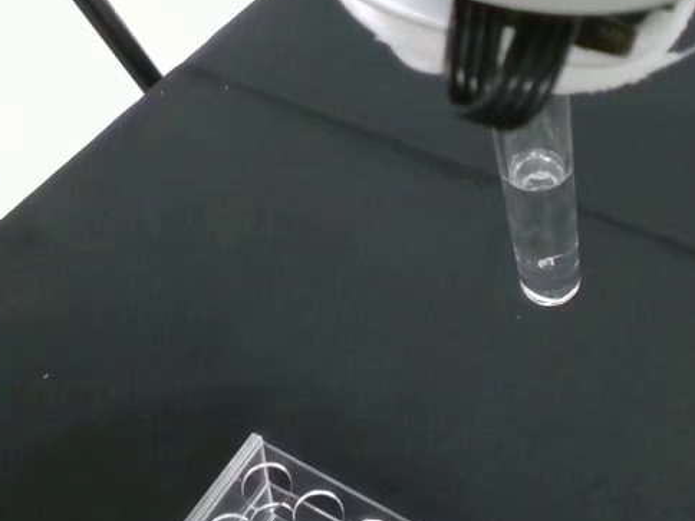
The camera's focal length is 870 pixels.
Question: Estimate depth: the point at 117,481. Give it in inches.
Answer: About 16.8 inches.

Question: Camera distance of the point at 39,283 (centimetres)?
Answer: Estimated at 50.8 centimetres.

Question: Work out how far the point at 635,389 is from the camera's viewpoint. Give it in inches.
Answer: 18.0 inches.

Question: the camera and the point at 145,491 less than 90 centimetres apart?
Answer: Yes

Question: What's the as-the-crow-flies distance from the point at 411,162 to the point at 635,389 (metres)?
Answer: Roughly 0.209 metres in a straight line.

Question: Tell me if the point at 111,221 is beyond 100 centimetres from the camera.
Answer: No

